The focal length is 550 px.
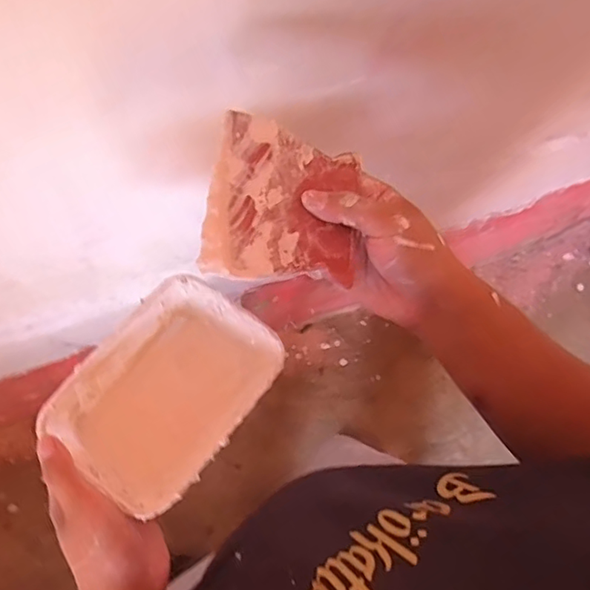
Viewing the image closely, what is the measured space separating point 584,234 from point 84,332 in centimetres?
160.8

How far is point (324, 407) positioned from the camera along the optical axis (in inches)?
62.07

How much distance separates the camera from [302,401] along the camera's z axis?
1576mm

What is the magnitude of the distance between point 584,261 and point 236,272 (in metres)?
1.779

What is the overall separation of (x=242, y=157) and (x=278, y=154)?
1.08 inches

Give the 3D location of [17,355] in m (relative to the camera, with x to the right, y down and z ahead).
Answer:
(-0.514, 0.113, 0.998)

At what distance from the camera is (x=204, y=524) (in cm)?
141.0

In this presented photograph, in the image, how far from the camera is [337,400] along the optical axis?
157.9 cm

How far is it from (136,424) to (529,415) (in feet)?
0.997

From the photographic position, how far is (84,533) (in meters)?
0.381

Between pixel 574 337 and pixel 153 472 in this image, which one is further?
pixel 574 337

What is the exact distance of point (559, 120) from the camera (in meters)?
1.075

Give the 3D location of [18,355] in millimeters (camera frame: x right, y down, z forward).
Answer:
(-512, 113, 1001)

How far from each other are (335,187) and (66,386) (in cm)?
25.6

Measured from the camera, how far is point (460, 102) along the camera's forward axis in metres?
1.154

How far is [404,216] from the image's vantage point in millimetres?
376

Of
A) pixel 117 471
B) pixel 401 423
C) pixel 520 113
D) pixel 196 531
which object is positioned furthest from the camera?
pixel 401 423

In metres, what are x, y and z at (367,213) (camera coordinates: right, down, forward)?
(0.048, -0.055, 0.375)

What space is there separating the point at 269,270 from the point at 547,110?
3.017 feet

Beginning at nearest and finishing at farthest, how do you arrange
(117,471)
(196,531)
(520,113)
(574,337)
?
(117,471) → (520,113) → (196,531) → (574,337)

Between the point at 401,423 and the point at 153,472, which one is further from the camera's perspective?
the point at 401,423

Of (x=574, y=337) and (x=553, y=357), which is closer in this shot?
(x=553, y=357)

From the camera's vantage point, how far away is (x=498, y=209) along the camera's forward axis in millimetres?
1353
